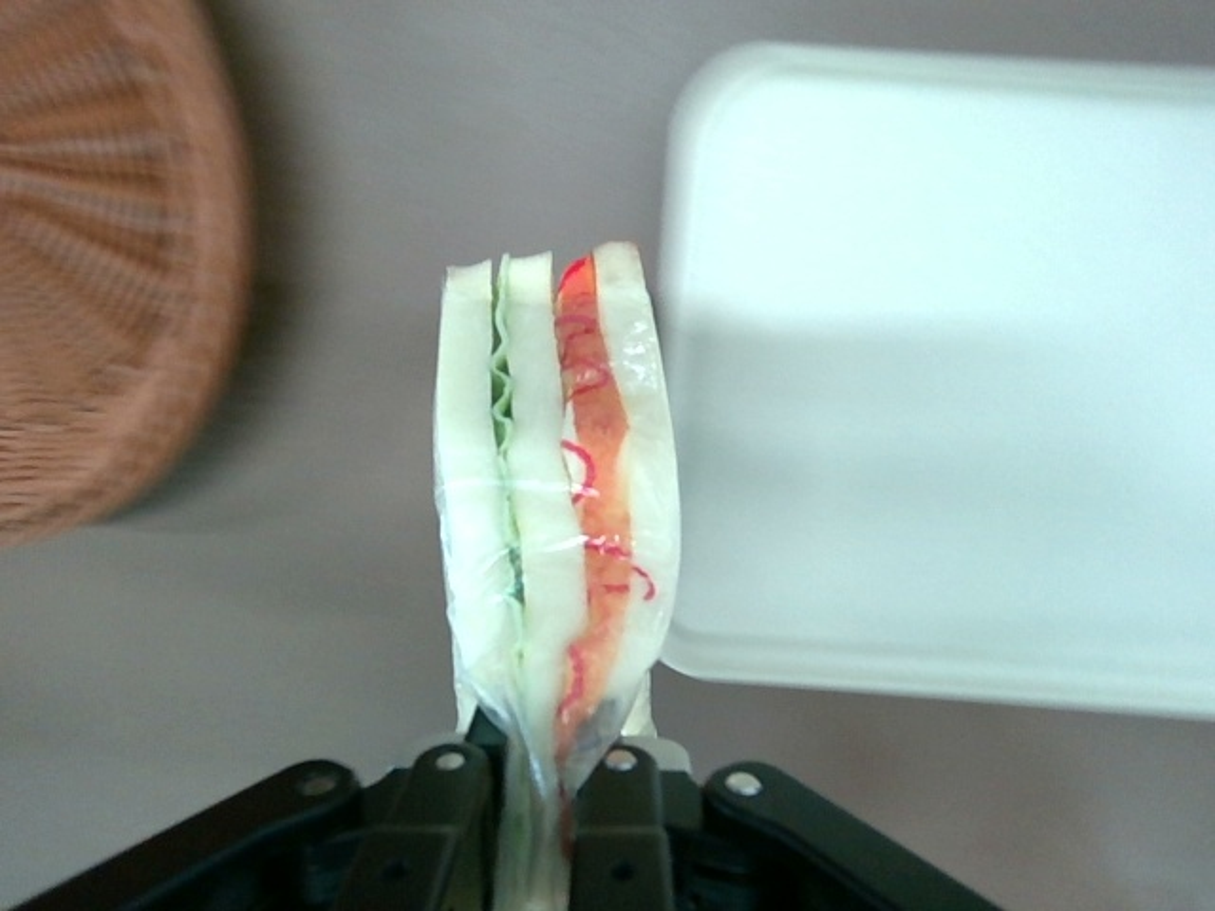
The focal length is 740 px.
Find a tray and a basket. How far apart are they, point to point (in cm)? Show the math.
Tray: at (950, 363), depth ≈ 30.2 cm
Basket: at (103, 249), depth ≈ 28.7 cm
Gap across the image ≈ 34.2 cm
Depth gap = 30.2 - 28.7 = 1.5 cm
Total distance = √(gap across the image² + depth gap²) = √(34.2² + 1.5²) = 34.2 cm
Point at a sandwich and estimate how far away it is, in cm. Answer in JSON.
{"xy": [553, 513], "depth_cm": 12.7}
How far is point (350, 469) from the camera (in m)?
0.328
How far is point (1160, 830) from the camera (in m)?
0.386
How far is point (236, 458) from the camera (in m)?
0.328
